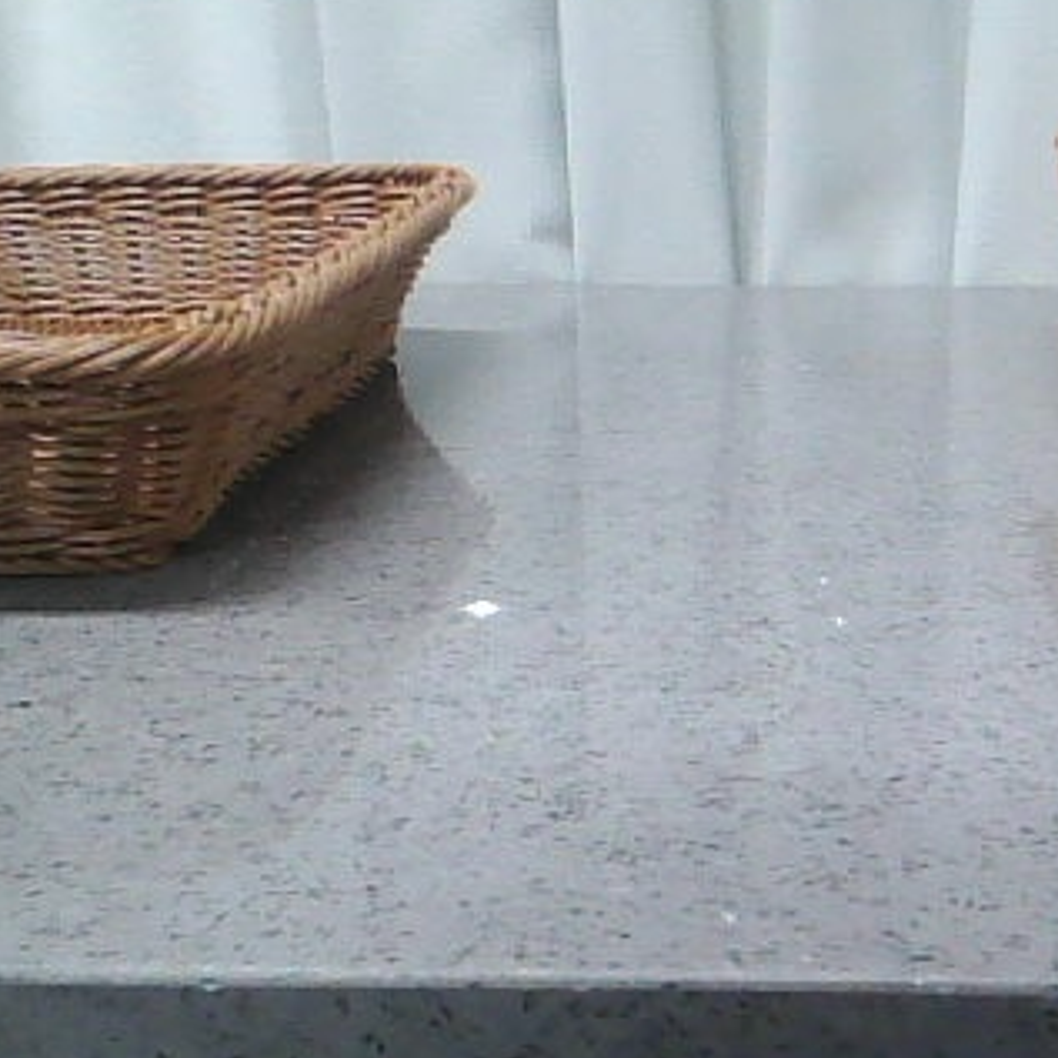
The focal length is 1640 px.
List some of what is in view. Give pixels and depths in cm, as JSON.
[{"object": "white curtain", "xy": [609, 118], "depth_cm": 79.8}]
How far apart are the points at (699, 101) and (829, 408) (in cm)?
16.4
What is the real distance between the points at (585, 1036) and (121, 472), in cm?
21.4
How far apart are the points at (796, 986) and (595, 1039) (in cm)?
3.2
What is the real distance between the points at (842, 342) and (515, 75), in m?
0.21
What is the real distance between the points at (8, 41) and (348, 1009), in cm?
75.5
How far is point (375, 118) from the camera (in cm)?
80.2
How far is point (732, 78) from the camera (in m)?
0.83
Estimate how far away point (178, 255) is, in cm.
66.9
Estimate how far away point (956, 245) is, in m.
0.83
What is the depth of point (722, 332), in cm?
85.1
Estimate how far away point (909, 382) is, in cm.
87.0
